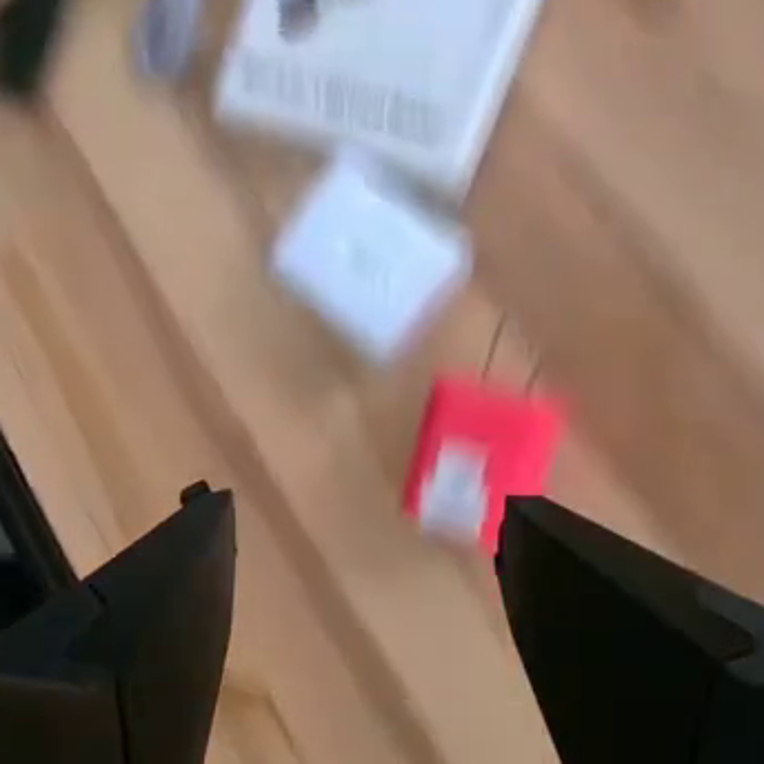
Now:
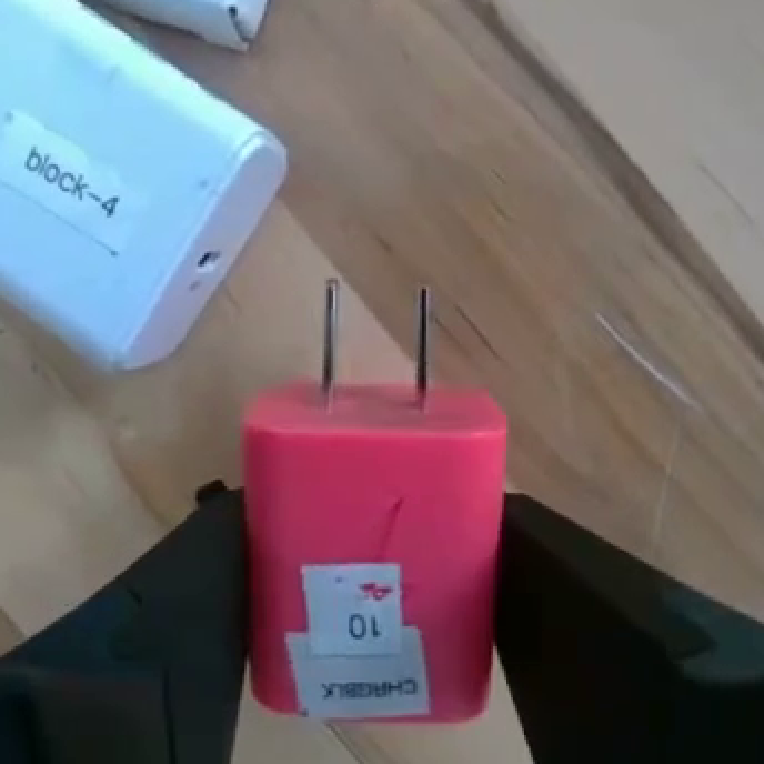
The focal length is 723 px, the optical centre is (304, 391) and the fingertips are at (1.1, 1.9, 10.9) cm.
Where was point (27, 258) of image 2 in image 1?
[348, 301]
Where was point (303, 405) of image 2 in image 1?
[469, 380]
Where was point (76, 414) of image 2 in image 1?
[346, 389]
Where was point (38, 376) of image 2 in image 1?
[329, 369]
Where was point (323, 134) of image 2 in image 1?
[501, 252]
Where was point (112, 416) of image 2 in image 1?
[366, 390]
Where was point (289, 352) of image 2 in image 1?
[471, 351]
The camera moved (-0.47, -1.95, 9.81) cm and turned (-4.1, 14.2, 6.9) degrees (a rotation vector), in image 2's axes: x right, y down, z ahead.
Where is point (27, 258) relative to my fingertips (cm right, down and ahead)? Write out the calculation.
In image 1: (348, 301)
Lens distortion: small
With the camera's turn undone = (348, 301) rotated by (4.1, -14.2, -6.9) degrees = (152, 252)
Disparity in x = 152 − 27 = 125 px
Pixels from centre = 152 − 304 = -152 px
Depth = (focal length × move right − pixels from centre × move ahead) ÷ disparity = (723 × (-0.47) − (-152) × 9.81) ÷ 125 = (-339.81 − (-1491.12)) ÷ 125 = 1151.31 ÷ 125 = 9.2 cm
Right of the camera = (x − centre x) × depth ÷ focal length = (27 − 304) × 9.2 ÷ 723 = -3.5 cm
Down from the camera = (y − centre y) × depth ÷ focal length = (258 − 391) × 9.2 ÷ 723 = -1.7 cm
From the fingertips = (right, down, depth) − fingertips = (-3.5, -1.7, 9.2) − (1.1, 1.9, 10.9) = (-4.6, -3.6, -1.7) cm
Between the fingers? no
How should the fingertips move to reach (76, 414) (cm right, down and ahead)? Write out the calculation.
In image 1: (346, 389)
Lens distortion: small
With the camera's turn undone = (346, 389) rotated by (4.1, -14.2, -6.9) degrees = (162, 342)
Disparity in x = 162 − 76 = 86 px
Pixels from centre = 162 − 304 = -142 px
Depth = (focal length × move right − pixels from centre × move ahead) ÷ disparity = (723 × (-0.47) − (-142) × 9.81) ÷ 86 = (-339.81 − (-1393.02)) ÷ 86 = 1053.21 ÷ 86 = 12.2 cm
Right of the camera = (x − centre x) × depth ÷ focal length = (76 − 304) × 12.2 ÷ 723 = -3.8 cm
Down from the camera = (y − centre y) × depth ÷ focal length = (414 − 391) × 12.2 ÷ 723 = 0.4 cm
From the fingertips = (right, down, depth) − fingertips = (-3.8, 0.4, 12.2) − (1.1, 1.9, 10.9) = (-4.9, -1.5, 1.3) cm
Between the fingers? no
